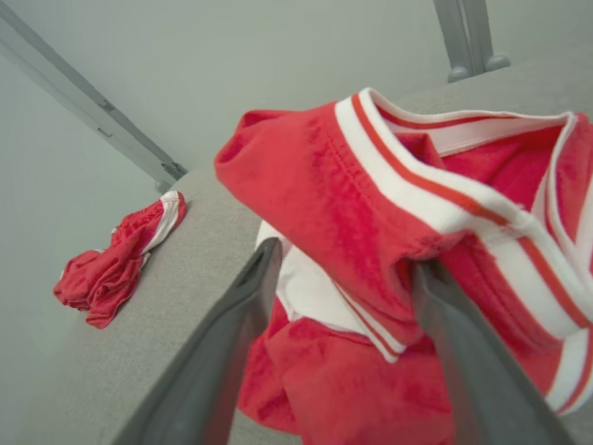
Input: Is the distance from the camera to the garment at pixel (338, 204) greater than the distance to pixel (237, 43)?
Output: no
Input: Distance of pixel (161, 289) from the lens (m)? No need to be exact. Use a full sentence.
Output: The depth of pixel (161, 289) is 0.36 metres.
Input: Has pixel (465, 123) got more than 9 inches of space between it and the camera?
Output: no
